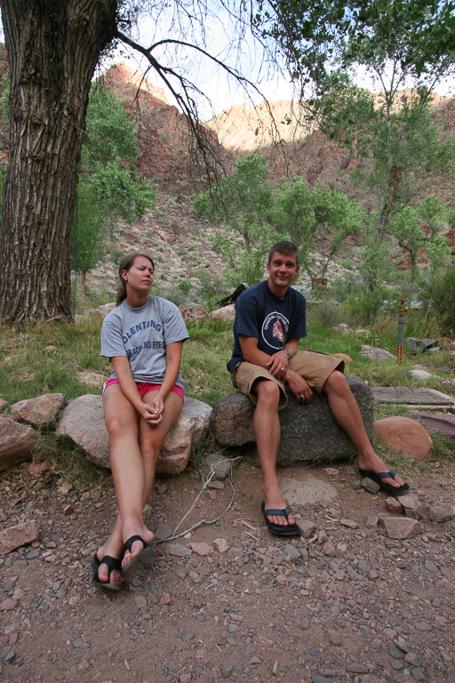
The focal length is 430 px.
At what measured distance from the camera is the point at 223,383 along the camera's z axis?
3895mm

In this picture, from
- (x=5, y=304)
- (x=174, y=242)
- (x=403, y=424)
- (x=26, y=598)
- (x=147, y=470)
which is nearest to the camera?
(x=26, y=598)

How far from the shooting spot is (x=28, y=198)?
13.3ft

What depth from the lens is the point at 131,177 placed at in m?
5.80

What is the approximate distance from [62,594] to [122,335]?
51.0 inches

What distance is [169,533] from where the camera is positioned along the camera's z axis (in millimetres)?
2105

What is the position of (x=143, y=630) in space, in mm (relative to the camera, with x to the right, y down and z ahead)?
(-302, 1042, 1535)

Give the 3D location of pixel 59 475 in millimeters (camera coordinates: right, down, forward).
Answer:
(-984, 781, 2490)

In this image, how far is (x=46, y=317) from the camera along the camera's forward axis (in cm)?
422

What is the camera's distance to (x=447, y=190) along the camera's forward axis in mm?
30672

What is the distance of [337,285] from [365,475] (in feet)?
47.0

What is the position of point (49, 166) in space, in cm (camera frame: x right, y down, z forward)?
(-171, -168, 409)

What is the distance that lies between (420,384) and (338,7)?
3.81 metres

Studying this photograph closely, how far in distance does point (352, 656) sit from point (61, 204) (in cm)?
421

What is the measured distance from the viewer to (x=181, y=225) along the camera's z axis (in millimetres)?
28641

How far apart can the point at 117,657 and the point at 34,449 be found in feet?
4.56

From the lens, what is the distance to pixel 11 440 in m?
2.38

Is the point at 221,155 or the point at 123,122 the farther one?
the point at 123,122

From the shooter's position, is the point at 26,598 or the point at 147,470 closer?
the point at 26,598

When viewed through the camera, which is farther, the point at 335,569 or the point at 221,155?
the point at 221,155

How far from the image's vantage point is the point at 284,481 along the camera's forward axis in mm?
2551

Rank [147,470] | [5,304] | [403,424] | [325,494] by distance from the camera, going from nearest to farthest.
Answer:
[147,470]
[325,494]
[403,424]
[5,304]

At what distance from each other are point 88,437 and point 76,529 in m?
0.51
